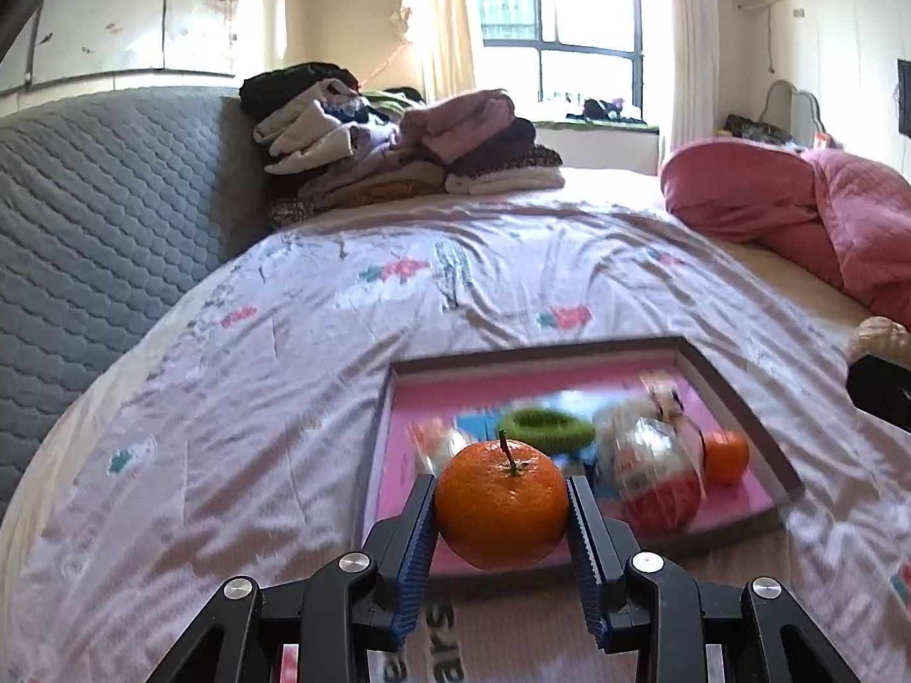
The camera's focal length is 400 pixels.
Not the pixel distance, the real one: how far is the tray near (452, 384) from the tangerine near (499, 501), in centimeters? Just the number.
29.2
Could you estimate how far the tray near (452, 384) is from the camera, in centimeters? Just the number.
38.4
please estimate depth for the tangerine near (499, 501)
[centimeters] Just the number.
9.8
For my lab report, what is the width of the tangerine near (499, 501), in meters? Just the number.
0.037
